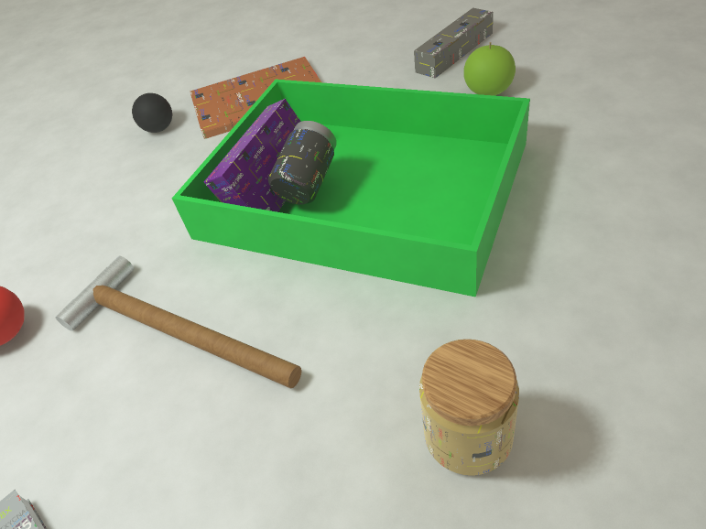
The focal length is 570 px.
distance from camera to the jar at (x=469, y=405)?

Around 44.8 cm.

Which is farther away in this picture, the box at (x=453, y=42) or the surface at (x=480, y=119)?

Probably the box at (x=453, y=42).

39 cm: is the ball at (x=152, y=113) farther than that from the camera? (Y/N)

Y

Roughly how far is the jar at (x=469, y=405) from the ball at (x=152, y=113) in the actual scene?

About 76.1 cm.

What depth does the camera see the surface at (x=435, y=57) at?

Maybe 96.9 cm.

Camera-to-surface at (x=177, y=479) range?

Estimated at 55.5 cm.

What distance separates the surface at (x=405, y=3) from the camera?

It's roughly 122.6 cm from the lens.

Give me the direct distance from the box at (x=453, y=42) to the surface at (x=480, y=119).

Close to 24.3 cm.

